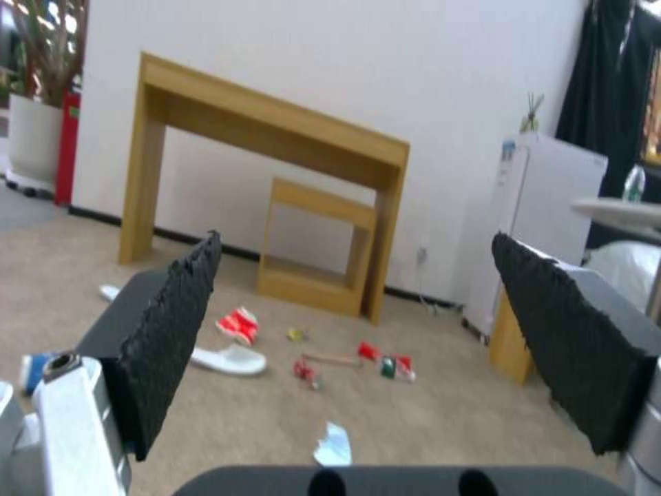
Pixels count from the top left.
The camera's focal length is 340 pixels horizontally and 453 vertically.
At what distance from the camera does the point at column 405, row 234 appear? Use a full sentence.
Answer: From where the picture was taken, the point at column 405, row 234 is about 2427 millimeters away.
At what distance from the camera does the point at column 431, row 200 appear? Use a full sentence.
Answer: From where the picture was taken, the point at column 431, row 200 is about 2424 millimeters away.
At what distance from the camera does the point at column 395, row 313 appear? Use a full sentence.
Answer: From where the picture was taken, the point at column 395, row 313 is about 2110 millimeters away.
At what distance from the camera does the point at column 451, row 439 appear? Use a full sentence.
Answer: From where the picture was taken, the point at column 451, row 439 is about 1069 millimeters away.
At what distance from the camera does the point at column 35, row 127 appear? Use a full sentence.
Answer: From where the picture was taken, the point at column 35, row 127 is about 2075 millimeters away.
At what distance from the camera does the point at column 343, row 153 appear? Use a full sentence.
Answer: From where the picture was taken, the point at column 343, row 153 is about 1881 millimeters away.
